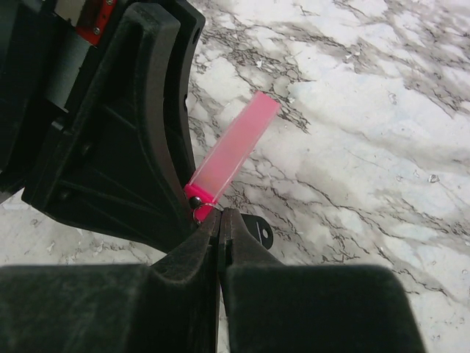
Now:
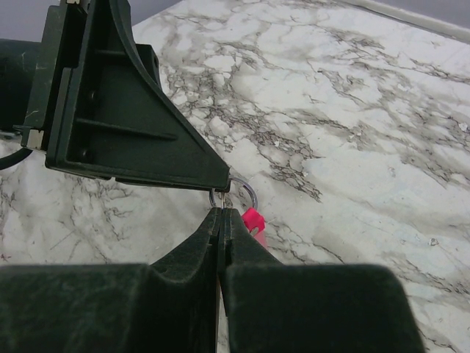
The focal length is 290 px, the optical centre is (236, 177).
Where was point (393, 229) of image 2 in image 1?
[390, 164]
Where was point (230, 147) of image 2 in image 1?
[204, 67]
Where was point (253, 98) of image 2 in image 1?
[232, 9]
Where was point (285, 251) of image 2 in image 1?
[264, 189]
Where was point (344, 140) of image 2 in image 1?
[340, 60]
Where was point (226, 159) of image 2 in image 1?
[198, 83]
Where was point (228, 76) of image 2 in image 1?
out of view
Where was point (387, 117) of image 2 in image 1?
[392, 33]
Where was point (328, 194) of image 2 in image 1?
[317, 124]
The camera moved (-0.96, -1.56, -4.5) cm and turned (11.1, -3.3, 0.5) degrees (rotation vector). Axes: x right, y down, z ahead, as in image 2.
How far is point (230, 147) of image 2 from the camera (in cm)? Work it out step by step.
Match in image 1: (204, 67)
Lens distortion: small
Corrected for the turn = (204, 67) rotated by (-11.1, 3.3, -0.5) degrees = (221, 128)
Parallax in y = 128 - 147 = -19 px
Pixels from centre = 128 - 177 = -49 px
Depth = (focal length × move down - pixels from centre × move ahead) / parallax = (290 × (-1.56) - (-49) × (-4.5)) / (-19) = (-452.4 - 220.5) / (-19) = -672.9 / (-19) = 35.4 cm
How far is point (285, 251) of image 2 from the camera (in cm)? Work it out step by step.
Match in image 1: (264, 189)
Lens distortion: small
Corrected for the turn = (264, 189) rotated by (-11.1, 3.3, -0.5) degrees = (282, 246)
Parallax in y = 246 - 251 = -5 px, too small to triangulate
Depth ≈ 26.9 cm
